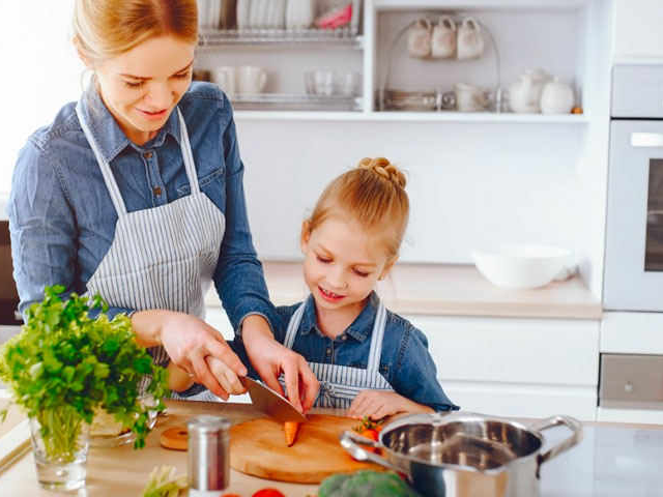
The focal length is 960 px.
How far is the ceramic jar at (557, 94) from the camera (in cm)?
290.4
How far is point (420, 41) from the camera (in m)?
3.008
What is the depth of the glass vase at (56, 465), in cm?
109.5
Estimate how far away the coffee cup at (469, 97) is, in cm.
298.6
